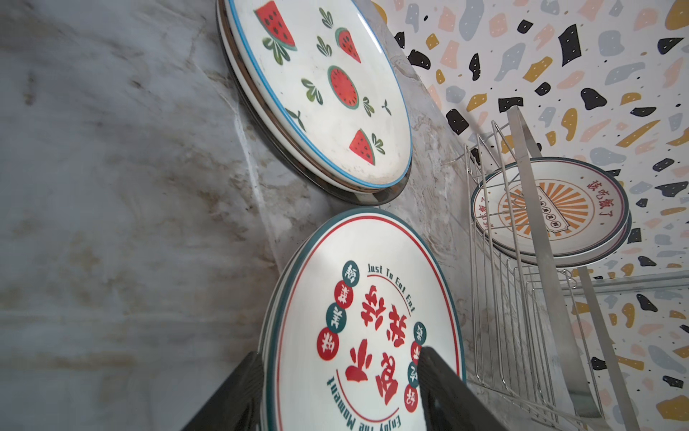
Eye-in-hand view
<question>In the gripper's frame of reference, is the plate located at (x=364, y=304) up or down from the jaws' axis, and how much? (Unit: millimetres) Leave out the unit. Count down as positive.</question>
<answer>40</answer>
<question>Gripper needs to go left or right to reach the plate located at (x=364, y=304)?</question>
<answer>right</answer>
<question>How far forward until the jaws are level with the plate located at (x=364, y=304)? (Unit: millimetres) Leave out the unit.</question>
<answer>70</answer>
